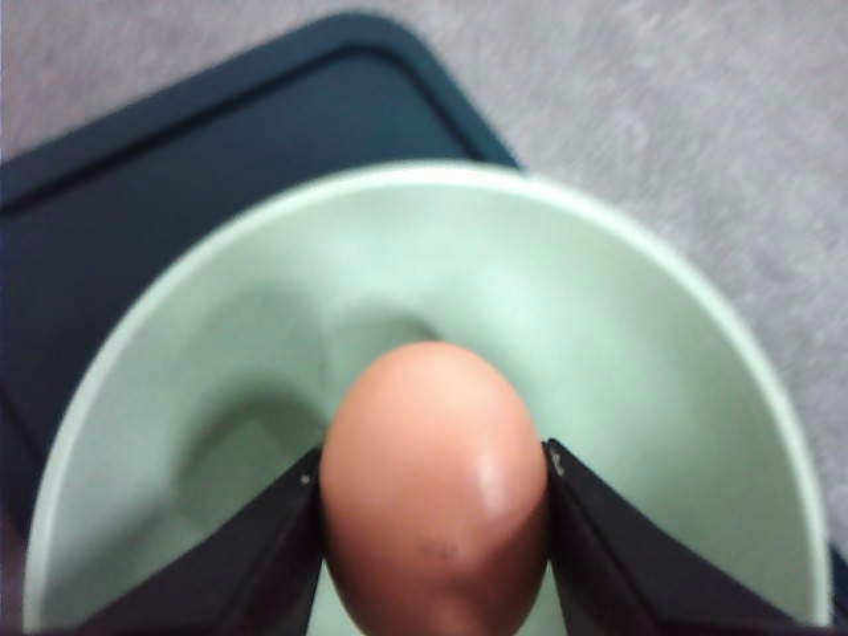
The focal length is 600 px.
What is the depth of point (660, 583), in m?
0.076
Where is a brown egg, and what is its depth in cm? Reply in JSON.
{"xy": [433, 477], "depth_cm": 9.6}
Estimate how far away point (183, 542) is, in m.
0.131
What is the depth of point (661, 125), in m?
0.217
